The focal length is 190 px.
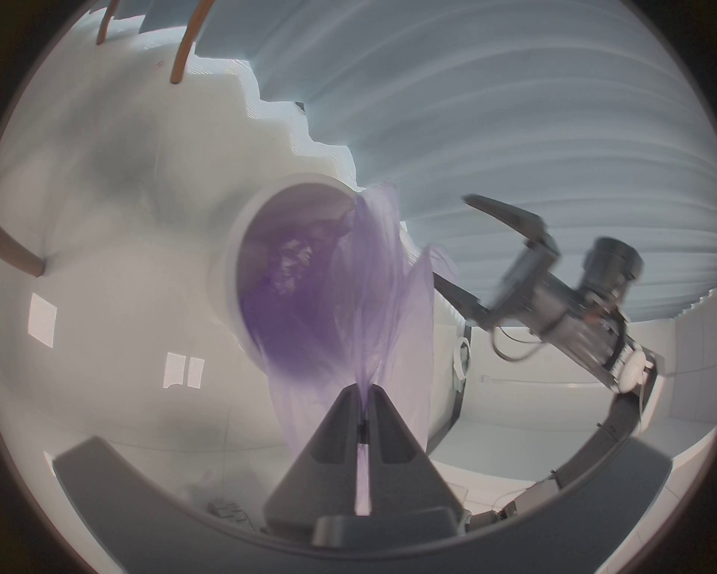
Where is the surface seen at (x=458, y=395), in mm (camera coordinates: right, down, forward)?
(1068, 1155, 1753)

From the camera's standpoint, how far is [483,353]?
1.75 metres

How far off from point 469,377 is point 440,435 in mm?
773

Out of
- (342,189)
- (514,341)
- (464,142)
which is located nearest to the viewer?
(342,189)

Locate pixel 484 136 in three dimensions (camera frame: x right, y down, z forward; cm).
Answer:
(27.8, -33.5, 30.9)

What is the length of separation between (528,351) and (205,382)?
7.605 feet

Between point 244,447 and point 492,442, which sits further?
point 492,442

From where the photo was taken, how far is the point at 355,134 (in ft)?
1.48

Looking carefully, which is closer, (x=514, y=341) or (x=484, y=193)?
(x=484, y=193)

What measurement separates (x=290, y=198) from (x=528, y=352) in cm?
227.0

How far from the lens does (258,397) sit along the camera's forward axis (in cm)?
34.2

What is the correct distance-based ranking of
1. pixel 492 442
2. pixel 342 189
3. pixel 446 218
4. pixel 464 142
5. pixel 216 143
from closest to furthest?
1. pixel 342 189
2. pixel 216 143
3. pixel 464 142
4. pixel 446 218
5. pixel 492 442

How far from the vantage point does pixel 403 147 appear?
422 mm

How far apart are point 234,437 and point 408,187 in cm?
83.2

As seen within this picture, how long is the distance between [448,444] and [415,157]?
5.681 feet

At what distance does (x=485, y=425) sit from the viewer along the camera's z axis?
4.730 ft

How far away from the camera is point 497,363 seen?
5.327 feet

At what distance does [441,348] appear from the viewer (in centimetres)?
135.0

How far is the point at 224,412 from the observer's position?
0.28 m

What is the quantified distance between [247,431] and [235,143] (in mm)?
606

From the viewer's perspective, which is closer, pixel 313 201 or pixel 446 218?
pixel 313 201

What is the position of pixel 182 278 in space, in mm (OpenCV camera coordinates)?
(-292, -15, 249)

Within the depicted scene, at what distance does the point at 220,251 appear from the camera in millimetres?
303
